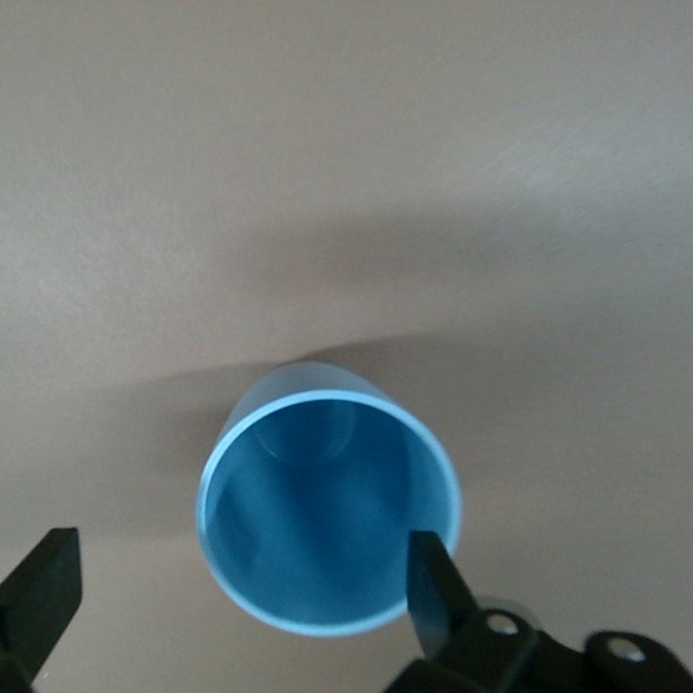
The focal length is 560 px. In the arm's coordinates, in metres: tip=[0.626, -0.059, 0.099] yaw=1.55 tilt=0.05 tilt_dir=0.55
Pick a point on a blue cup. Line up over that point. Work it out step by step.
Blue cup: pixel (321, 480)
Going straight down, the gripper lands at: (244, 547)
Error right in the picture ≈ 0.031 m
Error up in the picture ≈ -0.006 m (as if seen from straight overhead; perspective puts the point's pixel above the landing spot)
Picture right, in the arm's axes = (cos(yaw), sin(yaw)) = (cos(1.55), sin(1.55)) = (0.021, 1.000)
Picture up, in the arm's axes = (-sin(yaw), cos(yaw)) = (-1.000, 0.021)
Move = error right * picture right + error up * picture up = 0.031 * (0.021, 1.000) + (-0.006) * (-1.000, 0.021) = (0.007, 0.031) m
New position = tip + move = (0.626, -0.059) + (0.007, 0.031) = (0.633, -0.028) m
Distance to move = sqrt(0.007^2 + 0.031^2) = 0.032 m
Lined up already (within 0.02 m)? 0.032 >= 0.02, so no
